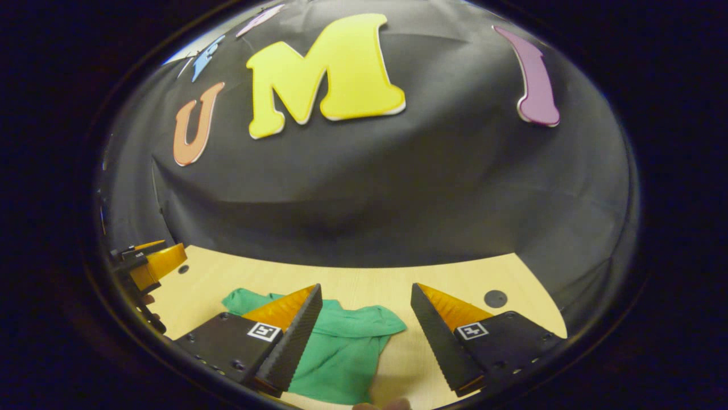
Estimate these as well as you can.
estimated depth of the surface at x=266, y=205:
38.1 cm
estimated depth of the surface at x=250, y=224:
42.3 cm
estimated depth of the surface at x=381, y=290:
32.1 cm
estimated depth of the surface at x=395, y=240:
38.0 cm
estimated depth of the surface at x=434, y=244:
37.2 cm
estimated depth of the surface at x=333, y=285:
34.1 cm
